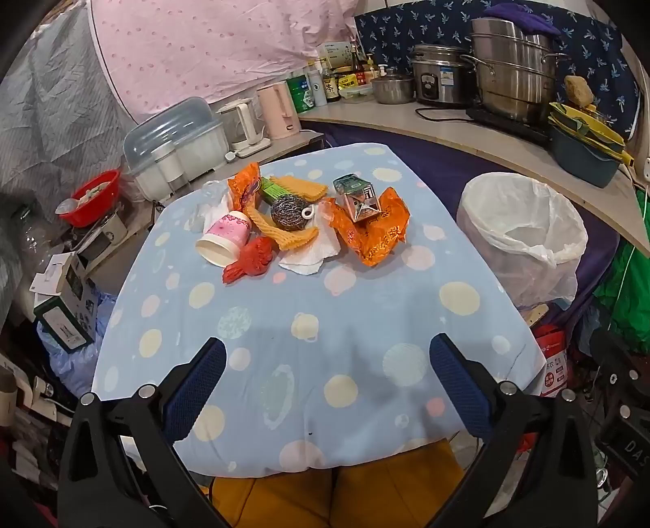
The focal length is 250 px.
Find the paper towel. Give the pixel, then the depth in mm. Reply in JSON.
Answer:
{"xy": [313, 252], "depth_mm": 350}

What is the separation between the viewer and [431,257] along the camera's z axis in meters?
0.325

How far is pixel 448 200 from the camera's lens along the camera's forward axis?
70.7cm

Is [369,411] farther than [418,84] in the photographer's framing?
No

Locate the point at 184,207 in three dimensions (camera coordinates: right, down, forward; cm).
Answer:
(-39.1, -15.4, 59.9)

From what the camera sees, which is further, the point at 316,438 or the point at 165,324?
the point at 165,324

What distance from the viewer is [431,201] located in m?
0.414

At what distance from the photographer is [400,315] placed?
0.899 feet

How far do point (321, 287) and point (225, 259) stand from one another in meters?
0.168

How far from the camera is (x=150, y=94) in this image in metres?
0.640

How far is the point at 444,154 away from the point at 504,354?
0.601 metres

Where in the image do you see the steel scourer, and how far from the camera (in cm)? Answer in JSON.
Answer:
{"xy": [287, 214], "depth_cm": 37.2}

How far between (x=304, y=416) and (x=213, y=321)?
0.599ft

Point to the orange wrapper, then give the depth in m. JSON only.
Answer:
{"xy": [376, 238], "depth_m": 0.327}

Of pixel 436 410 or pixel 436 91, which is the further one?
pixel 436 91

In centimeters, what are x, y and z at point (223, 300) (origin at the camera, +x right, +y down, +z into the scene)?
(-15.0, 5.3, 34.0)

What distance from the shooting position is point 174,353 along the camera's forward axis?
28.7cm

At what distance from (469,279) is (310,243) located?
226mm

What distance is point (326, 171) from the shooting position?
537 mm

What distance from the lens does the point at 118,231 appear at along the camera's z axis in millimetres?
641
